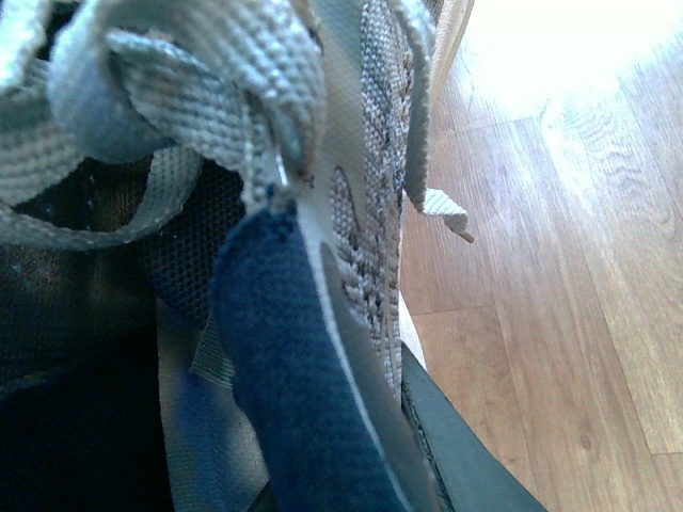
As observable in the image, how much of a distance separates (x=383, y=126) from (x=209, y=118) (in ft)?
0.106

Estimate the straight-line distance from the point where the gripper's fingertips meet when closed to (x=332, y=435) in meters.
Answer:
0.048

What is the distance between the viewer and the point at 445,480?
6.0 cm

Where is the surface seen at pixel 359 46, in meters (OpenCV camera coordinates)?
(0.003, -0.037, 0.074)

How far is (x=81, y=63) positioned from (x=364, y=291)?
5.5 cm

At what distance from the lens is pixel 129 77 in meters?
0.062

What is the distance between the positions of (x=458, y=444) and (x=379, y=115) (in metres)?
0.058

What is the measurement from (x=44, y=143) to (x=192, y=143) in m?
0.026

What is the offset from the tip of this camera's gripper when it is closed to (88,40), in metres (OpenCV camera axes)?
(-0.044, -0.054, -0.040)

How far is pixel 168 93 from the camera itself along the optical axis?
0.062 metres

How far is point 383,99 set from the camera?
79 mm

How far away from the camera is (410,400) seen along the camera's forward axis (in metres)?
0.074

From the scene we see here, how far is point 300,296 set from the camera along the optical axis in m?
0.058

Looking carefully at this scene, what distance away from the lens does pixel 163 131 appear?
65 millimetres

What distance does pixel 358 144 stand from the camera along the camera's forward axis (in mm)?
74

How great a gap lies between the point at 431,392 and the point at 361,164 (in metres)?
0.042

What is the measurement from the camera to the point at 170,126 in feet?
0.209

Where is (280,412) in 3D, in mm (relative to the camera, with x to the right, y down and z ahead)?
(-8, 20, 55)

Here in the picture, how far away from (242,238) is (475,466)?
4.7cm

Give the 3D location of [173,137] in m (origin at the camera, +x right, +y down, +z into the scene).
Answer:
(-0.026, -0.019, 0.065)
